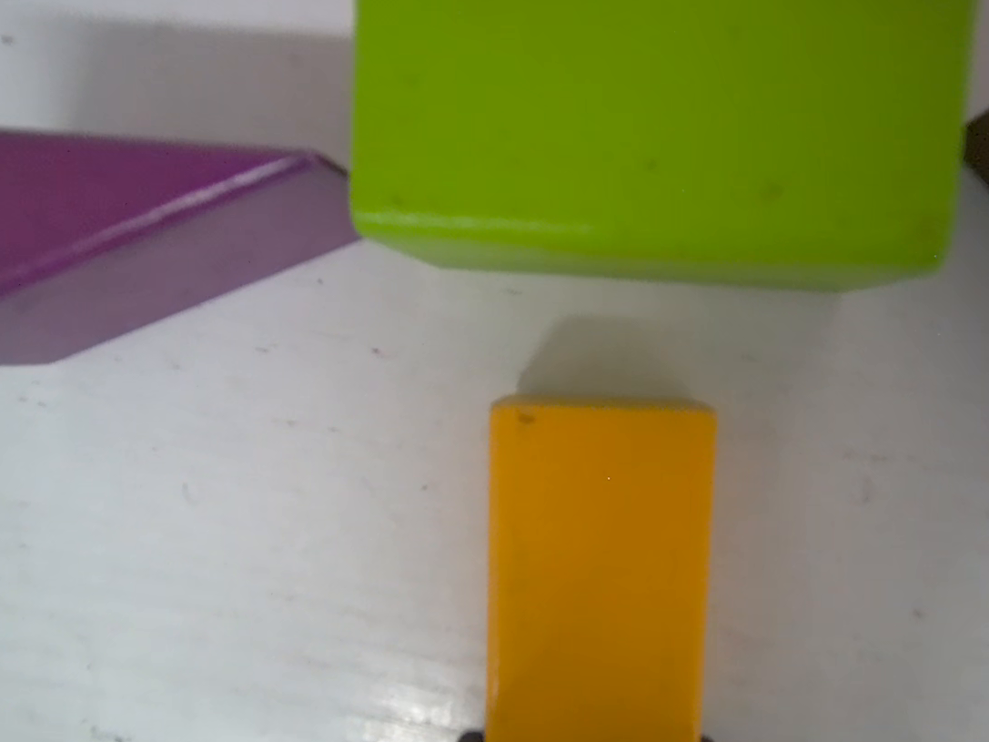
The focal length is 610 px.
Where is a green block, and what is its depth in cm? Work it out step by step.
Position in the image: (642, 97)
Endpoints: (356, 86), (962, 112)
Size in pixels = sqrt((962 - 356)^2 + (112 - 86)^2) = 607 px
True size ≈ 5.9 cm
Distance = focal length * true size / size in pixels = 610 * 5.9 / 607 = 5.9 cm
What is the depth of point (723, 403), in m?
0.091
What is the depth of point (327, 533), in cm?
9.6
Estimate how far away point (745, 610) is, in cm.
9.4
